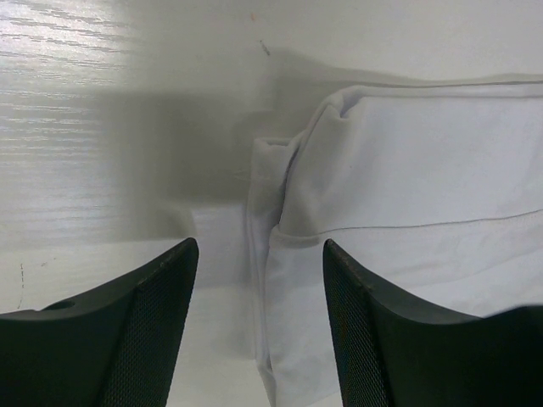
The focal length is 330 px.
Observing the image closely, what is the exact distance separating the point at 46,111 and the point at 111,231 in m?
0.053

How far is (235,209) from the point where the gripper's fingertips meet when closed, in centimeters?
2.0

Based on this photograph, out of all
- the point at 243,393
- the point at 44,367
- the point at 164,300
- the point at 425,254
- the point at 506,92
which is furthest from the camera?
the point at 243,393

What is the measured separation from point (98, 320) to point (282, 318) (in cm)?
12.4

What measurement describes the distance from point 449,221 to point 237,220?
4.56 inches

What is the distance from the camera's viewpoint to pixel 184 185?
5.65 inches

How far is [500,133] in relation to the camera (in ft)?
0.541

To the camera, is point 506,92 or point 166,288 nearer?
point 166,288

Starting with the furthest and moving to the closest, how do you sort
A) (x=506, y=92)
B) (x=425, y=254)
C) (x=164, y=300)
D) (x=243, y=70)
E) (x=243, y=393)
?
(x=243, y=393) → (x=425, y=254) → (x=506, y=92) → (x=243, y=70) → (x=164, y=300)

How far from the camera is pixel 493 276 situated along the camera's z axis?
0.229m

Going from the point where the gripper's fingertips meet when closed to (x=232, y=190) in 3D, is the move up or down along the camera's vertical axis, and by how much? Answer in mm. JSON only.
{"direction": "up", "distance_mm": 24}

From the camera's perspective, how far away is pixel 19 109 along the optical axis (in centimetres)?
11.3

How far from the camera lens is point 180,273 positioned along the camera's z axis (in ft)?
0.395

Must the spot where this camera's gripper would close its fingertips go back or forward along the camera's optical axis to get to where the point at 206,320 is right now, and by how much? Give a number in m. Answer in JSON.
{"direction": "forward", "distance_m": 0.036}

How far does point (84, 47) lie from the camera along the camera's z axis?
0.361ft

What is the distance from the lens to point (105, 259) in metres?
0.150

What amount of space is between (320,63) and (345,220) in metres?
0.072

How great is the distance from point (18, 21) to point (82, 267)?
0.318ft

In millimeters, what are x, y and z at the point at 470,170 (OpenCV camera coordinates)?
(103, -19, 171)

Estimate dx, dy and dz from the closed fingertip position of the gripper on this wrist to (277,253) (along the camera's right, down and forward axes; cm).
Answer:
(0.9, 0.5, 0.8)

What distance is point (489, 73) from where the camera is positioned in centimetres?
15.9

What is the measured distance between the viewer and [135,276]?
0.098 metres

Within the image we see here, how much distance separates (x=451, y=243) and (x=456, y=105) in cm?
8.1

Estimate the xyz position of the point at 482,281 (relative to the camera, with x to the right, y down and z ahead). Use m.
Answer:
(0.145, 0.051, 0.227)

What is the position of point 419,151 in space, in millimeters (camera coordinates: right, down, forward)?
(69, -26, 155)

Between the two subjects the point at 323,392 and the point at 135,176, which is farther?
the point at 323,392
